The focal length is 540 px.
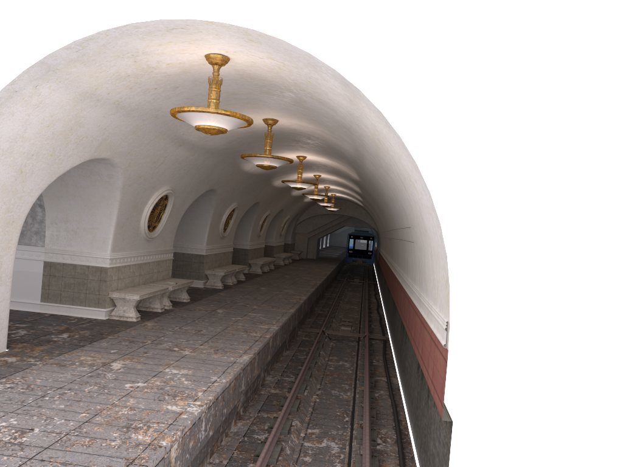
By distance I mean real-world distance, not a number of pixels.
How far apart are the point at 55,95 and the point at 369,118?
3688 mm

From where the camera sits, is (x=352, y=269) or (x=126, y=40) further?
(x=352, y=269)

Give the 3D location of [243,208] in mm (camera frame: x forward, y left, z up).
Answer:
(19064, 2397, 871)

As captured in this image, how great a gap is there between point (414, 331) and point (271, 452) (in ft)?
9.63

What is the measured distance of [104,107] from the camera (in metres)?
7.29

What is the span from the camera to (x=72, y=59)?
5.88 meters

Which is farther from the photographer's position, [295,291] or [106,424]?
[295,291]

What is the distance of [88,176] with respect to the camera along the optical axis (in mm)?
9478

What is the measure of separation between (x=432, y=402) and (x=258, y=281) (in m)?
13.0

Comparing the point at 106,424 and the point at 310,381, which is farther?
the point at 310,381

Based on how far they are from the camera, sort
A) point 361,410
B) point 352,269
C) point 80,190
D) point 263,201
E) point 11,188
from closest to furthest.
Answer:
1. point 11,188
2. point 361,410
3. point 80,190
4. point 263,201
5. point 352,269

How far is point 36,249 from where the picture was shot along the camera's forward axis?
1019 cm

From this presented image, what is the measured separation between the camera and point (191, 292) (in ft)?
48.6

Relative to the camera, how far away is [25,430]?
482 cm

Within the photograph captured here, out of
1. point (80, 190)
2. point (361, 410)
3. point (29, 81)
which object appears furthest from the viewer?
point (80, 190)

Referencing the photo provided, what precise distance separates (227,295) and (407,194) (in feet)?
27.9

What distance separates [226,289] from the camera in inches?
635

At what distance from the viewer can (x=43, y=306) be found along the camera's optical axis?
10183 mm

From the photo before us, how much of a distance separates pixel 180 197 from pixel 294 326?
415 centimetres

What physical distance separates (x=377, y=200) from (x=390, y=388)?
6604mm

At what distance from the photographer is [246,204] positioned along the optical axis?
19.0 m

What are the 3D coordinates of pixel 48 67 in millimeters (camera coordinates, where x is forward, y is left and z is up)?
(5779, 2818, 1782)

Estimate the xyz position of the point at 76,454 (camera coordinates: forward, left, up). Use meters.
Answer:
(4.43, 1.93, -1.82)
